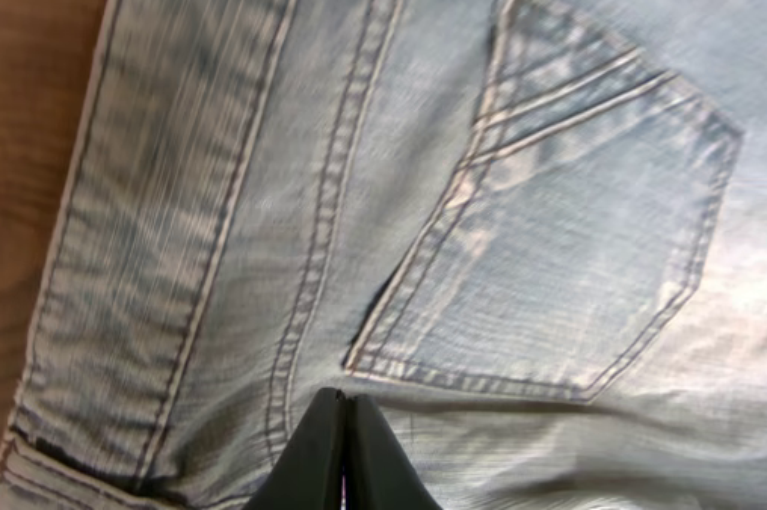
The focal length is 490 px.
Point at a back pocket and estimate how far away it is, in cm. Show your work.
Location: (548, 273)
Opposite edges: (490, 395), (636, 50)
Apparent size = √((636 − 490)² + (395 − 50)²) = 375 px
Actual size ≈ 13.8 cm
Depth = focal length × actual size ÷ apparent size = 490 × 13.8 ÷ 375 = 18.0 cm
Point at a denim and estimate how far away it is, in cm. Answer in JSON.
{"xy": [447, 190], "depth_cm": 16.8}
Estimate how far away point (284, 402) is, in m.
0.18
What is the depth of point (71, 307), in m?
0.15
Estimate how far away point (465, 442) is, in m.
0.20
